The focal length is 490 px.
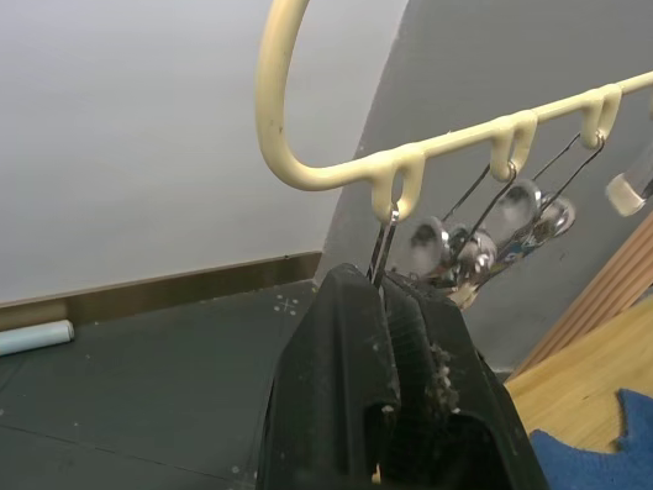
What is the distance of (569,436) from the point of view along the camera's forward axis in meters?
0.37

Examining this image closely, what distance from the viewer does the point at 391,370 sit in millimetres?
64

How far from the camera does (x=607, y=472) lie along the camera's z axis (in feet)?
1.12

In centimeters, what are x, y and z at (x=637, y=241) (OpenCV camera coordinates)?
(36.6, -0.4, 55.7)

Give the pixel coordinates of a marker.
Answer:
[6,343]

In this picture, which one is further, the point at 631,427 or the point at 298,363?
the point at 631,427

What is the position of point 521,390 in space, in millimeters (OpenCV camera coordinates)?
(165, 123, 401)

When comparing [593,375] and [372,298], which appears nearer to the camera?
[372,298]

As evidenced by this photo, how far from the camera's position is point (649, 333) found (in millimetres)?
458

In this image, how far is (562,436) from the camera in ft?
1.21

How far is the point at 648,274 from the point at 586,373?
19.0cm

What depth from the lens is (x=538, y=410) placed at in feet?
1.26

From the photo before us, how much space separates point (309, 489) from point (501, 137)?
4.36 inches

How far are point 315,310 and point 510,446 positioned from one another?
0.109ft

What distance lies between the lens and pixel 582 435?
1.214 ft

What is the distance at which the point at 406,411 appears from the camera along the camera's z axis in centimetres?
6.7

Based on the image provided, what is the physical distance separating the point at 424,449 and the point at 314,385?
18 millimetres
